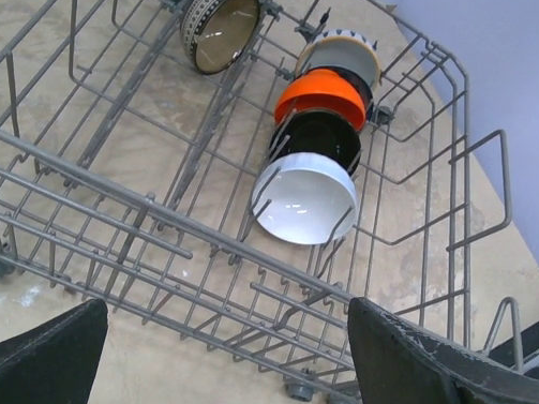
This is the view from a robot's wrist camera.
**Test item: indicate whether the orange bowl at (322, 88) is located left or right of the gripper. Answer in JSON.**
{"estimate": "right"}

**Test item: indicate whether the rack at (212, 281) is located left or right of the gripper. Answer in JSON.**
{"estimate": "left"}

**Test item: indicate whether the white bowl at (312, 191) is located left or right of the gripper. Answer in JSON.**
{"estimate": "right"}

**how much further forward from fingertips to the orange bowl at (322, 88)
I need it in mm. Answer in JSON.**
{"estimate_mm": 374}

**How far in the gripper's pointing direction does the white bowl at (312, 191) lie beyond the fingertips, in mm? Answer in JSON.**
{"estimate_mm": 285}

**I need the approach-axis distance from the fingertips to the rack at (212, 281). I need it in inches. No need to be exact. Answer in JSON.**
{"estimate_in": 8}

